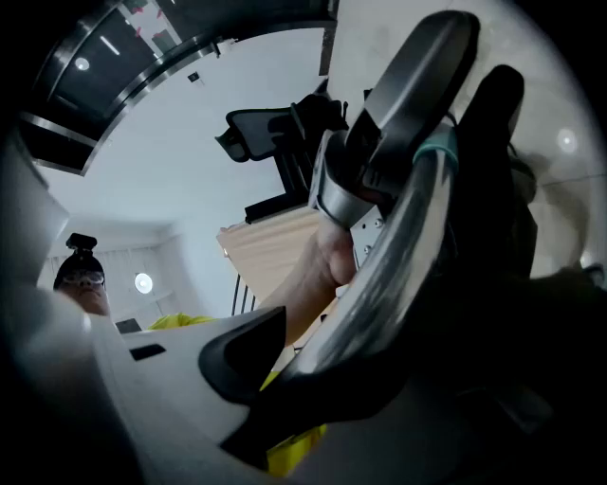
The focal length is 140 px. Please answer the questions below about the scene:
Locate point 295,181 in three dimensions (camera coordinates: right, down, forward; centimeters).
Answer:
(-15.3, -103.1, 232.3)

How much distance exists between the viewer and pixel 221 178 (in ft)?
10.059

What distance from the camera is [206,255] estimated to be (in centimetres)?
358.4

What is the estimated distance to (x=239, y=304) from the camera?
254.0 centimetres

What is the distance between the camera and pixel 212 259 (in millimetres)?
3604

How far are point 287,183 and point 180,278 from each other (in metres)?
4.453

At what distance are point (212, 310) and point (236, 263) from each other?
3578 mm

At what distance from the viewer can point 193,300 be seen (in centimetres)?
379.0

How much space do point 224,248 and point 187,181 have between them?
3.009 m

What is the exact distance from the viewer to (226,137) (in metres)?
0.779

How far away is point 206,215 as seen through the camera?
3.355 meters

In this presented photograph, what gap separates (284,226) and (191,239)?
363.4 cm

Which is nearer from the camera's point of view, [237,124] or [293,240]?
[237,124]

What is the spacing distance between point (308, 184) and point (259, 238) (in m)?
0.784

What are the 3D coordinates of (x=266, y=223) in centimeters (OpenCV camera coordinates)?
(-39.4, -19.4, 143.5)

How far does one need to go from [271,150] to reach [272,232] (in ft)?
2.615

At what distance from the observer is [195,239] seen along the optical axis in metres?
3.496

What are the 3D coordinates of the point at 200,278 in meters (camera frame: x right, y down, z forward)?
(-3.102, 1.107, 3.673)

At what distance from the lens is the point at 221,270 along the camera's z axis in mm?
3651
